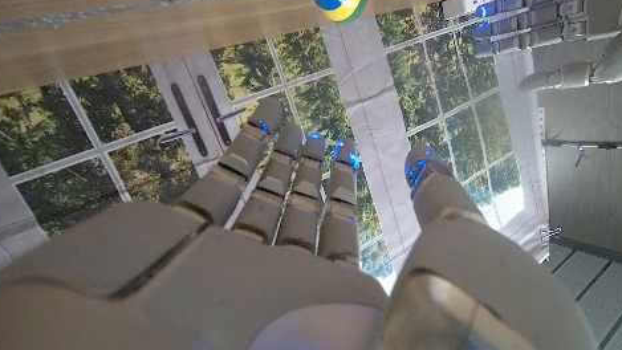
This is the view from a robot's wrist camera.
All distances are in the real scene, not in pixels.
how far away is the spot at (69,117) from the spot at (547,206)
A rough figure will do. Answer in a sentence.
=> The distance is about 1.37 m.
What's the depth of the spot at (547,206) in this frame? A rough figure will do. Answer in a sentence.
=> I'd say 1.01 m.
How far is the spot at (399,145) from where the picture was taken? A rough figure will do. Tell me briefly.
=> Maybe 0.75 m.
Need the closer of the spot at (320,5) and the spot at (69,117) to the camera. Answer in a sentence.
=> It looks like the spot at (320,5) is nearer.
